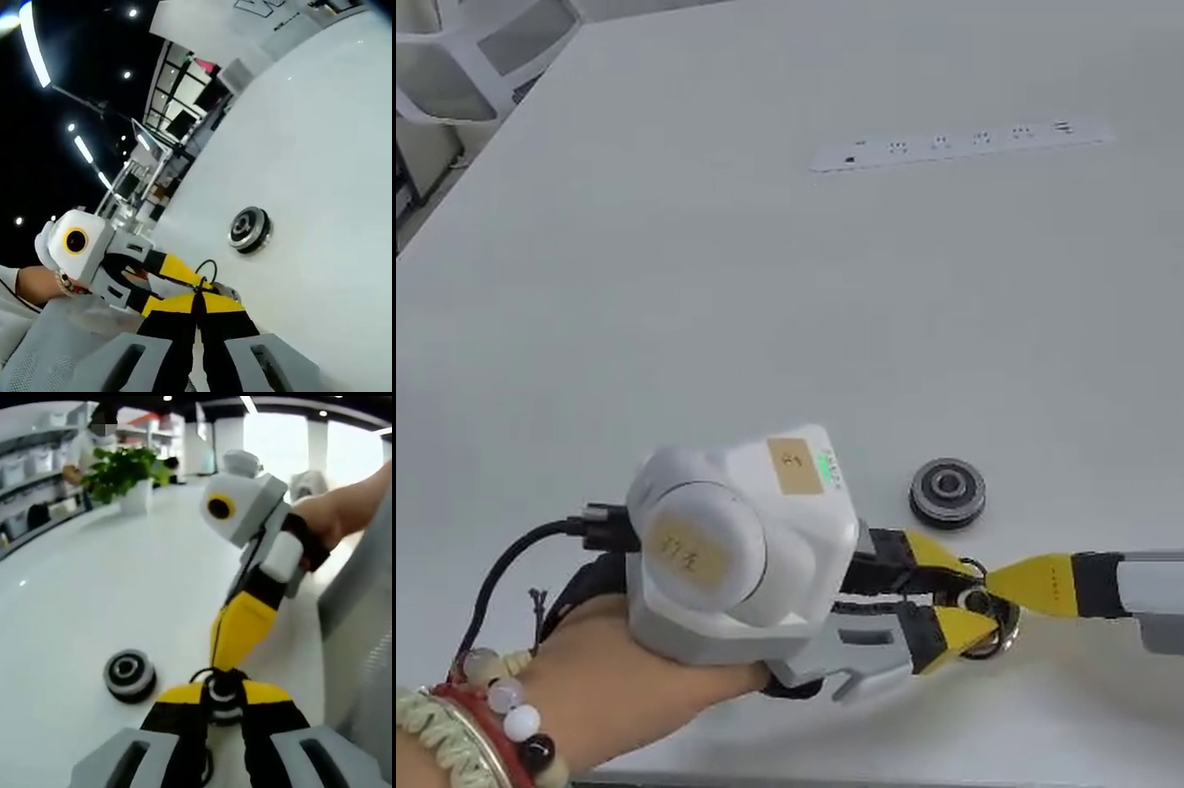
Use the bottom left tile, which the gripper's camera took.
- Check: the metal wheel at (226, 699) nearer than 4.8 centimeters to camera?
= no
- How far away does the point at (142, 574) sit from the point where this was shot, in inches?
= 11.8
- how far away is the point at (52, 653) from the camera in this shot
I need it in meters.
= 0.179
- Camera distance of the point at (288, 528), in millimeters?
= 127
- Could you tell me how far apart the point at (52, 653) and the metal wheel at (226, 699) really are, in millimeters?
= 198
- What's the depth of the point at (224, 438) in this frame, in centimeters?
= 386.4
